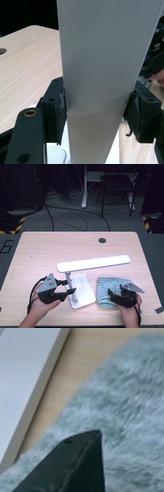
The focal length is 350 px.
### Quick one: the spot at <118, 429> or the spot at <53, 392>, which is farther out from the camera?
spot at <53, 392>

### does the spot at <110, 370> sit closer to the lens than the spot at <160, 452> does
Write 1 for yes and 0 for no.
0

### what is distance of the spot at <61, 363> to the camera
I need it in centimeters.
22.6

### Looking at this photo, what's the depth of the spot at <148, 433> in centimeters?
15.2

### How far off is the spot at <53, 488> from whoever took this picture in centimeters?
7.3

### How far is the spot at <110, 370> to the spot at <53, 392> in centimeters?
4.1

